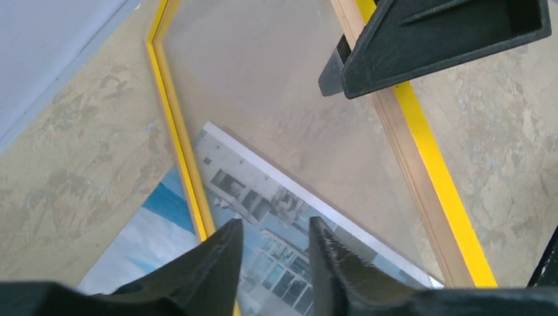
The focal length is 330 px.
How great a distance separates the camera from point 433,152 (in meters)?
0.166

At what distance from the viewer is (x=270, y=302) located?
0.420 meters

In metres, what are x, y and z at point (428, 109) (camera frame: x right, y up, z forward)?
(0.225, 0.073, 0.483)

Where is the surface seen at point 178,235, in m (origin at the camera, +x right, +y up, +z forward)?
(-0.134, -0.103, 0.439)

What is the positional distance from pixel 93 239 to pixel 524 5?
1.631 feet

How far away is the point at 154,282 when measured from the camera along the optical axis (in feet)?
0.248

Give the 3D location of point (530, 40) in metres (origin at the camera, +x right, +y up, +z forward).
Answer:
(0.099, 0.046, 0.125)

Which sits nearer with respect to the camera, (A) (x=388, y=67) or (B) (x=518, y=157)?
(A) (x=388, y=67)

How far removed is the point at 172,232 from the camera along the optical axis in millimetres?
440

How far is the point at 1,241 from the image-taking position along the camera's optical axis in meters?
0.443

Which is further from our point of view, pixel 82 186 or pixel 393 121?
pixel 82 186

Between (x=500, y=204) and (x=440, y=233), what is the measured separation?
0.376 metres

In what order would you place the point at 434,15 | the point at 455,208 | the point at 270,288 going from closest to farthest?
the point at 434,15 → the point at 455,208 → the point at 270,288

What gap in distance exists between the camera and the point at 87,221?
1.469 feet

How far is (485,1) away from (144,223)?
1.428 feet

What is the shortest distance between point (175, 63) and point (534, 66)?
21.84 inches

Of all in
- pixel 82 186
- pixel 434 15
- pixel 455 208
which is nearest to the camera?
pixel 434 15

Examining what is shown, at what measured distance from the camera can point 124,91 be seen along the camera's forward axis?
1.602 feet

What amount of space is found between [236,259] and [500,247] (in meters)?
0.461

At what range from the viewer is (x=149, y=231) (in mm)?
440

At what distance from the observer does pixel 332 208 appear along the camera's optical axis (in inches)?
17.45

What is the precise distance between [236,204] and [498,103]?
16.59 inches
